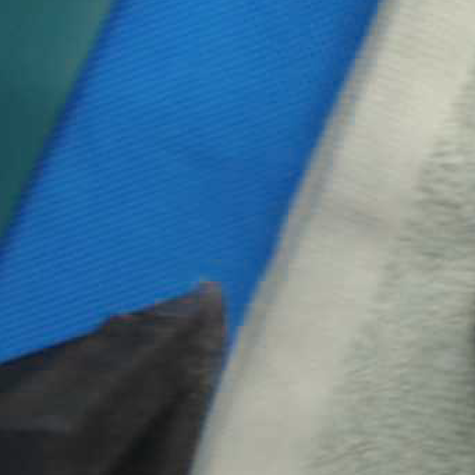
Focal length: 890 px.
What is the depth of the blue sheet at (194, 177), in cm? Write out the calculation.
Actual size ~ 4.1 cm
Endpoints: (65, 115), (282, 219)
Size in the image = sqrt((282 - 65)**2 + (219 - 115)**2) = 241 px
Depth = focal length * actual size / size in the image = 890 * 4.1 / 241 = 15.1 cm
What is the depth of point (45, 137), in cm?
14.7
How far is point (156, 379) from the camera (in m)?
0.130
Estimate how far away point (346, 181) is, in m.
0.136
